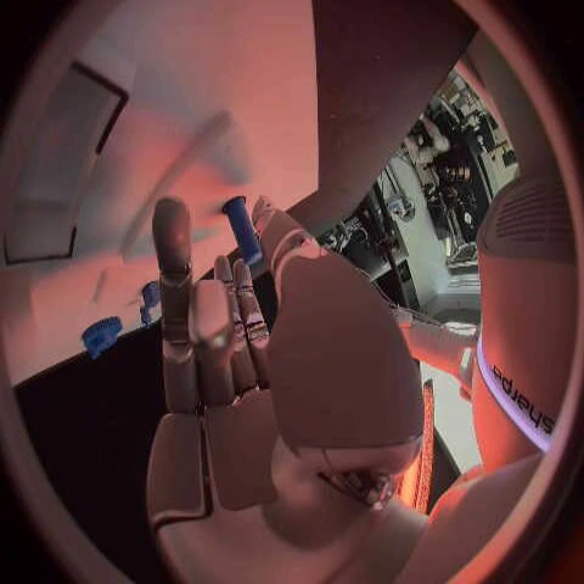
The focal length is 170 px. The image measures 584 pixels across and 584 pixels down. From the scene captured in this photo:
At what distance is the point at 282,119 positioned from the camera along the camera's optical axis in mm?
80

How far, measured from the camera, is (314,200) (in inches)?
9.71

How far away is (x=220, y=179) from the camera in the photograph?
0.309 feet

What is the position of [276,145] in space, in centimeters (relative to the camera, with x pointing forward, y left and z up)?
(9.8, 0.8, 8.2)

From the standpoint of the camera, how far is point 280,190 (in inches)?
6.22

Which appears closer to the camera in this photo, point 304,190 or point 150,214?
point 150,214

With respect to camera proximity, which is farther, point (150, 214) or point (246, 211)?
point (246, 211)

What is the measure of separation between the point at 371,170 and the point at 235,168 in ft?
0.882

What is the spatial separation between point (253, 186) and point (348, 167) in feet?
0.502

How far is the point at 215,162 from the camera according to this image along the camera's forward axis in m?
0.080

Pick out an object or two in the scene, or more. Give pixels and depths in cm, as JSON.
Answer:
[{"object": "small blue peg", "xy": [242, 225], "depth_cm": 11.8}]

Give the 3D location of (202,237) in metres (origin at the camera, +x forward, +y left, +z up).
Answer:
(0.143, 0.084, 0.041)

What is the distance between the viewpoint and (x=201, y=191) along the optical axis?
9.0cm

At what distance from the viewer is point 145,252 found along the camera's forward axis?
0.325 feet

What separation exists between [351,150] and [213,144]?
0.521 ft

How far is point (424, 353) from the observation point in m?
0.352

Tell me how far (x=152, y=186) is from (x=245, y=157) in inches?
2.32

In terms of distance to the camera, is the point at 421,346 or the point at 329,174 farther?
the point at 421,346
